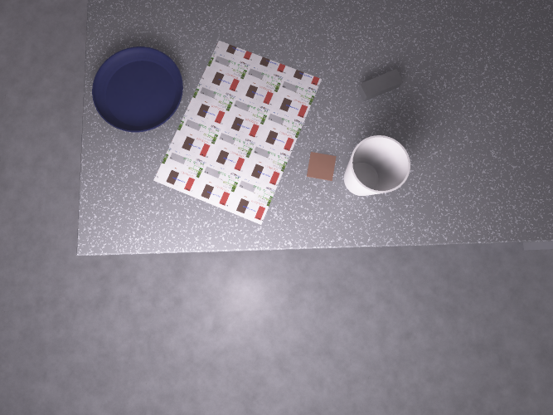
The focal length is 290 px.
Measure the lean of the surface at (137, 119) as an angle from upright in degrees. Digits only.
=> 90
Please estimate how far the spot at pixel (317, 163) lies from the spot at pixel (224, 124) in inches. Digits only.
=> 7
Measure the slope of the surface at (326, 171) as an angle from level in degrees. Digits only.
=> 0
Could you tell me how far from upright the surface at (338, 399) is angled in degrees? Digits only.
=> 90
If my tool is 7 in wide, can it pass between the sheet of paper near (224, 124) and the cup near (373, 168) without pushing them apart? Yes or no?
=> No
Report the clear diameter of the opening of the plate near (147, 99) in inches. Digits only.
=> 6
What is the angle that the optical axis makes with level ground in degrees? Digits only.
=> 79
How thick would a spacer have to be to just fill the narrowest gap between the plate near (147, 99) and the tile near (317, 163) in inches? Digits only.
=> 10
